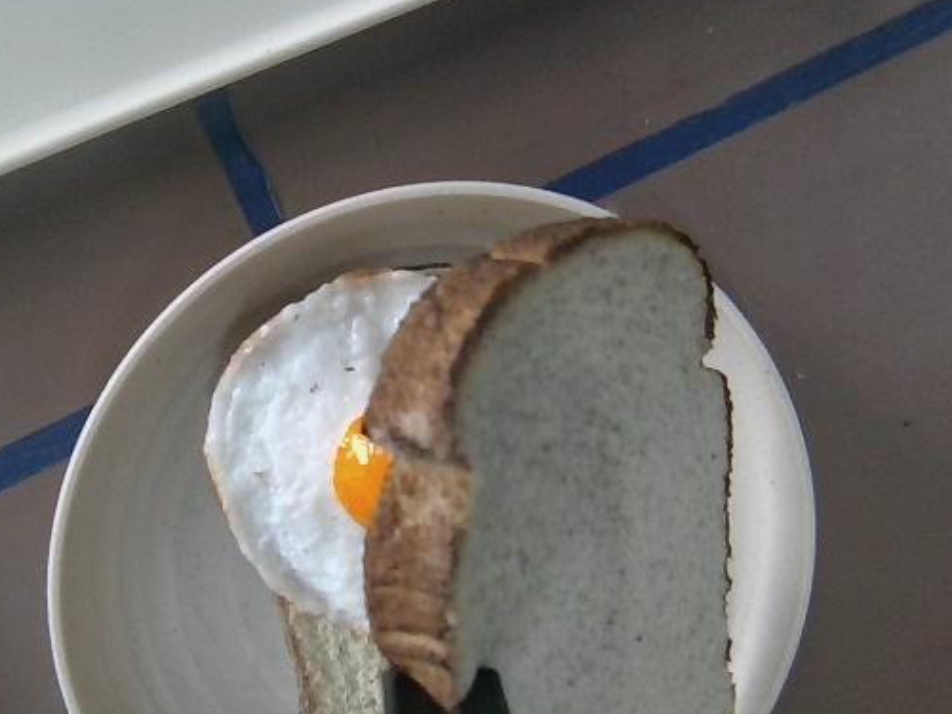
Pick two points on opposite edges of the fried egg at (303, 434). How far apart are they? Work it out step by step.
Actual size ~ 7.7 cm
Edges: (274, 591), (332, 282)
Apparent size = sqrt((332 - 274)**2 + (591 - 282)**2) = 314 px
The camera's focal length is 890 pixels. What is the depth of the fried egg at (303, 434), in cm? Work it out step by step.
Distance = focal length * actual size / apparent size = 890 * 7.7 / 314 = 21.8 cm
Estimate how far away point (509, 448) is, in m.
0.14
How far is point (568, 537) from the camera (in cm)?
15.1
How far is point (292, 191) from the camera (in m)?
0.23
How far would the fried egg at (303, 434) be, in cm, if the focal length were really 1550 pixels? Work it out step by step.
Distance = focal length * actual size / apparent size = 1550 * 7.7 / 314 = 38.0 cm
